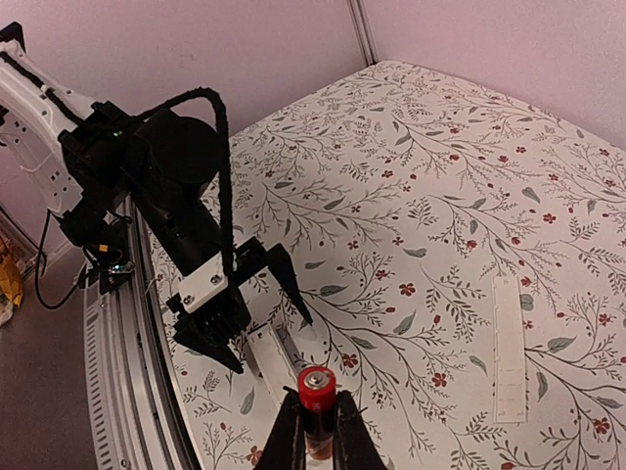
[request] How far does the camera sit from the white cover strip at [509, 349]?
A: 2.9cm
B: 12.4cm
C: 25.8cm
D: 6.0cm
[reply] C: 25.8cm
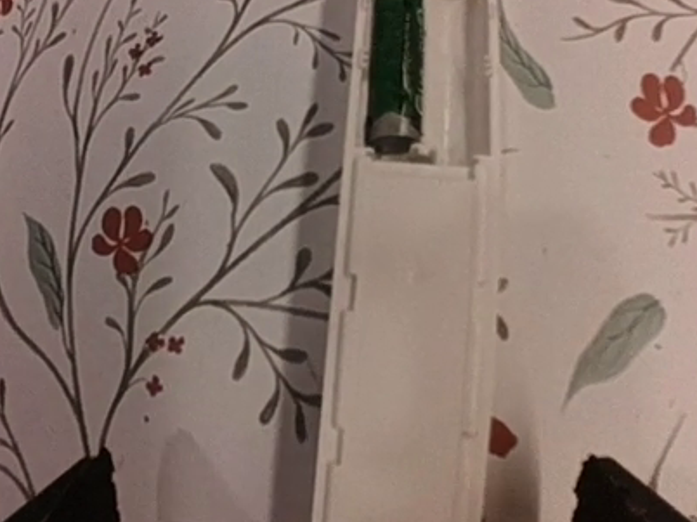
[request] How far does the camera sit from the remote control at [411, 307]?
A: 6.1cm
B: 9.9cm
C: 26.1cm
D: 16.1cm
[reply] B: 9.9cm
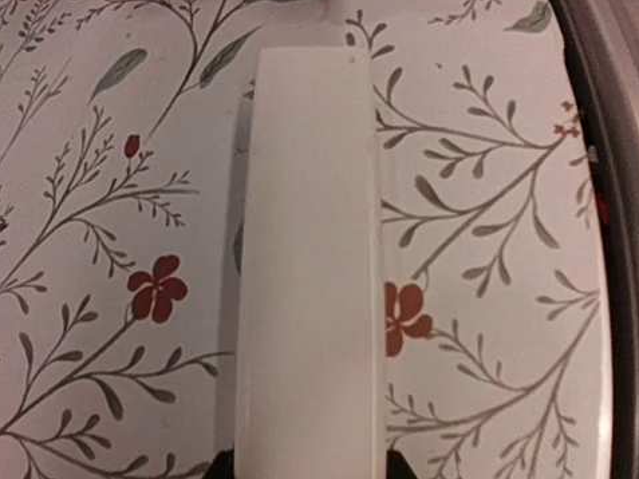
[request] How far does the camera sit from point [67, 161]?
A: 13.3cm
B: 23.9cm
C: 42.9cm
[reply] A: 13.3cm
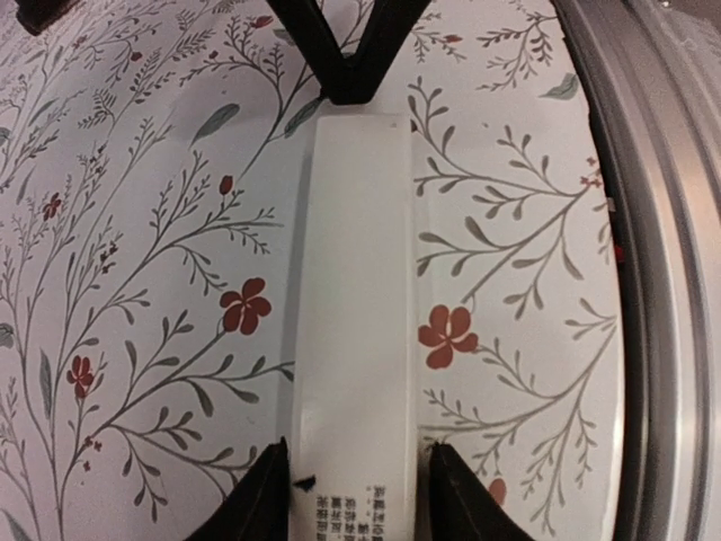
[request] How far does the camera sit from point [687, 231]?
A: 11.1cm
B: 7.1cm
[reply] A: 11.1cm
